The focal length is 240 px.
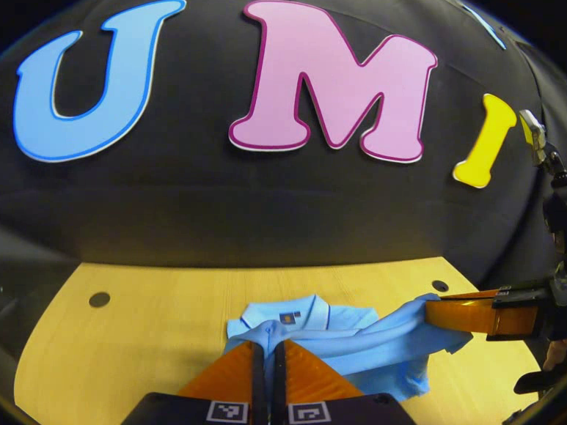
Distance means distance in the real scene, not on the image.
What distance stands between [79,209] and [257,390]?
0.450m

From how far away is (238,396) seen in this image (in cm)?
6.4

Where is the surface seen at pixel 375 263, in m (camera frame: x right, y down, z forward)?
(0.242, 0.145, 0.564)

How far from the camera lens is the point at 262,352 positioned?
107 millimetres

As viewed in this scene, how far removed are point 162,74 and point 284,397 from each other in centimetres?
38.5

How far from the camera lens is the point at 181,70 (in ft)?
0.796

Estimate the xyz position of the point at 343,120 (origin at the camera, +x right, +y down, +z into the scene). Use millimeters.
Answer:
(93, -162, 328)

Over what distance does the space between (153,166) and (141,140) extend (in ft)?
0.169

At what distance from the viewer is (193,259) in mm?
455

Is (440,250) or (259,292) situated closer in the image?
(259,292)

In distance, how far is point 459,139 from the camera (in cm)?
37.9

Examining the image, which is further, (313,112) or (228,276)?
(228,276)

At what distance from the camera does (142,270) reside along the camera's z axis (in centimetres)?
46.1

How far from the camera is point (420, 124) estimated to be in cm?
35.0

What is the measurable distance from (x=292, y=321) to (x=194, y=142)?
0.374 meters

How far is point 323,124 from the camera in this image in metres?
0.325

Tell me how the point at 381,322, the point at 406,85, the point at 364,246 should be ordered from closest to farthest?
1. the point at 381,322
2. the point at 406,85
3. the point at 364,246

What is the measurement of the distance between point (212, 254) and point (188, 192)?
16.7cm

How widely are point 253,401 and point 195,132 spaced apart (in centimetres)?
33.8

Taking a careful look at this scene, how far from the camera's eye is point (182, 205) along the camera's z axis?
364 mm

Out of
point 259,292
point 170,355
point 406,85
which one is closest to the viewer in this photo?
point 170,355

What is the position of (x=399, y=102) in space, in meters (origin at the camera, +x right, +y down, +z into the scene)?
(0.195, -0.216, 0.322)

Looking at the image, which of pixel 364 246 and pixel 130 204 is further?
pixel 364 246
